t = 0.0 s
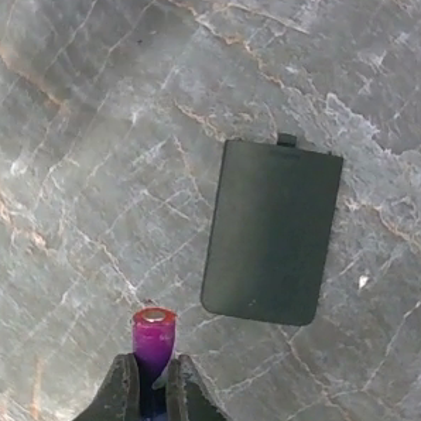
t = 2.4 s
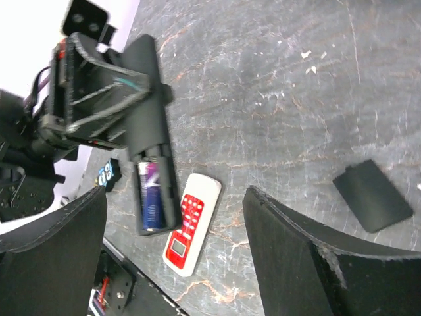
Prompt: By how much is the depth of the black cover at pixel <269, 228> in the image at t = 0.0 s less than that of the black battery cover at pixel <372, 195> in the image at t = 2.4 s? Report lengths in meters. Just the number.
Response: 0.050

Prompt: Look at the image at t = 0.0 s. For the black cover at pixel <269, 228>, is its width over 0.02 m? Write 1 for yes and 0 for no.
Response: 1

